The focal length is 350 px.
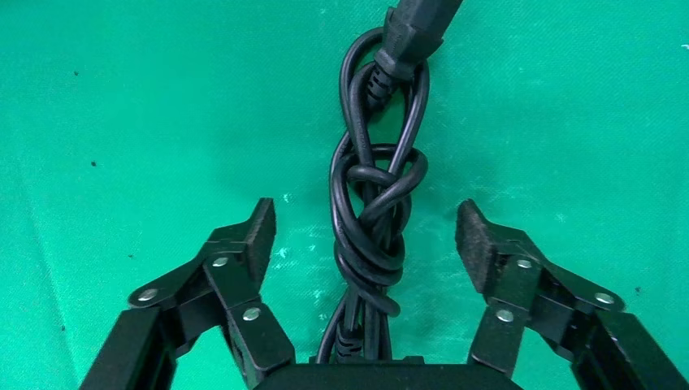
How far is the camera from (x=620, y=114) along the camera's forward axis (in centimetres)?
16.4

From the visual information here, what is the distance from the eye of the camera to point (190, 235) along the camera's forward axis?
19.4cm

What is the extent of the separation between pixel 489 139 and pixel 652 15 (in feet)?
0.275

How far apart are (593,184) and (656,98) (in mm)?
46

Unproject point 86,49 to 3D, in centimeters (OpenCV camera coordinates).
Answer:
(-12.8, -7.4, 17.3)

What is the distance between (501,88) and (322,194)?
0.100m

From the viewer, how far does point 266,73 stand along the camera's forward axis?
17.0 cm

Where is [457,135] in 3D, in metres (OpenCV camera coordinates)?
(0.054, -0.031, 0.172)

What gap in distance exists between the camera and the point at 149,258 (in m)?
0.200

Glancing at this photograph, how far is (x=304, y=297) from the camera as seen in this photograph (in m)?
0.199

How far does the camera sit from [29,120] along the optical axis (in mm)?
185

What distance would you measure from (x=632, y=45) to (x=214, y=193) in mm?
211

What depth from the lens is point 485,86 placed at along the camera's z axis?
0.542ft

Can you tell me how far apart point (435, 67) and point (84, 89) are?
0.175 metres

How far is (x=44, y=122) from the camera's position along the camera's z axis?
18.4 centimetres

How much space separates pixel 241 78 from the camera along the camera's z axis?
0.562 feet

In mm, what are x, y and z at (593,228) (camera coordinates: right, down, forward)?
(126, 15, 178)

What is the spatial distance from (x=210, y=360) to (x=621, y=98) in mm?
258
